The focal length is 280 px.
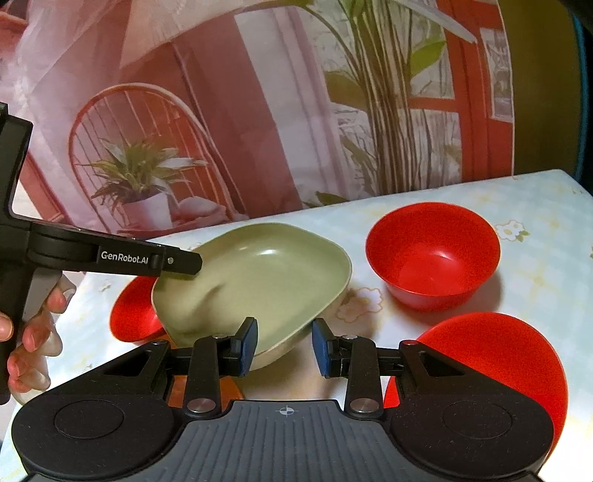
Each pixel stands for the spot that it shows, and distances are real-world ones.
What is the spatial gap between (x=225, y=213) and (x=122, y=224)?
0.989ft

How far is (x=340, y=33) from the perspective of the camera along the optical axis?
0.277m

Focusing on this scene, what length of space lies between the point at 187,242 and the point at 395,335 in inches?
14.11

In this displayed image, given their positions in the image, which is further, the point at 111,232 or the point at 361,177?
the point at 111,232

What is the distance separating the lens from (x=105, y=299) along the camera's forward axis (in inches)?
15.55

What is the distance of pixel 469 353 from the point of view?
0.488ft

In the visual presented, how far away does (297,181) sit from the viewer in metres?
0.461

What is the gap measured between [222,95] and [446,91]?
338 mm

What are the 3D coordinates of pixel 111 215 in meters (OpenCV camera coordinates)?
(-0.445, -0.111, 0.592)

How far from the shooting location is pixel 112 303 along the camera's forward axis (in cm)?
37.8

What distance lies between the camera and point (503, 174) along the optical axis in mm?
348

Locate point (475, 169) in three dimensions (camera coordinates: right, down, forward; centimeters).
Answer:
(30.4, -14.5, 35.7)

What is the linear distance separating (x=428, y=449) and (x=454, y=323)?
0.133 metres

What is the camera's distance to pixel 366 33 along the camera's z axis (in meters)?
0.269

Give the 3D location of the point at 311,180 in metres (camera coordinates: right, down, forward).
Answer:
(0.040, -0.132, 0.454)

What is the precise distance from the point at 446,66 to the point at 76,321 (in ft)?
2.321

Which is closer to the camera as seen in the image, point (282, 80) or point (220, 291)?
point (220, 291)

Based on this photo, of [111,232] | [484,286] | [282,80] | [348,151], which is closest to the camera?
[484,286]

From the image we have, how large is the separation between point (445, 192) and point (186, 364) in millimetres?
384

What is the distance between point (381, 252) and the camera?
0.793ft

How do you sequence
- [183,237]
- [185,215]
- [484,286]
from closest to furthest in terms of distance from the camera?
[484,286], [183,237], [185,215]

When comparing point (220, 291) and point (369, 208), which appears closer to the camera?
point (220, 291)

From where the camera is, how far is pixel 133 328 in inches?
10.55
